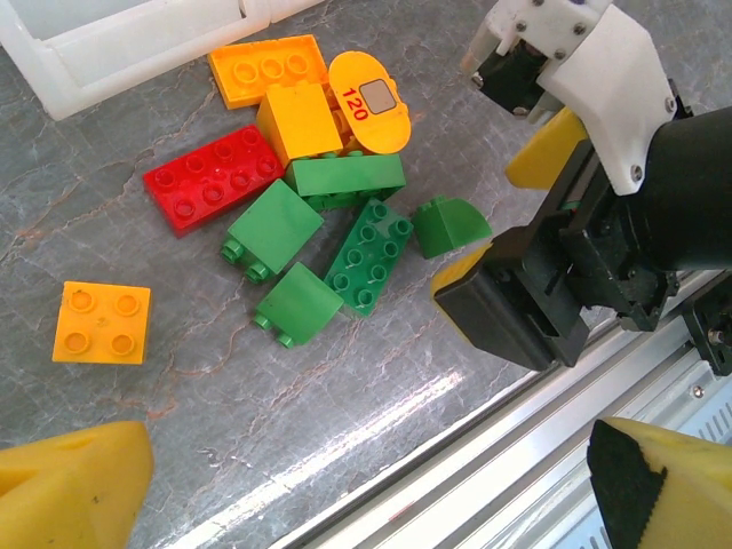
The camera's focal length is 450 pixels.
Ranking the objects by how close they appear to the image's bottom edge, closest first, does the red brick near column 214, row 176 rank above the orange square near column 101, row 324?
a. no b. yes
a
If the camera were pointing due north, would the red brick near column 214, row 176 be west or east of the orange square near column 101, row 324?
a. west b. east
b
Packing a shelf left to right in the order shown in the photo, does the orange square near column 101, row 324 go in after or before the red brick near column 214, row 176?
a. before b. after
a
If the image is read out row by row starting from the top, is the orange square near column 101, row 324 reached before the red brick near column 214, row 176?
a. no b. yes
a
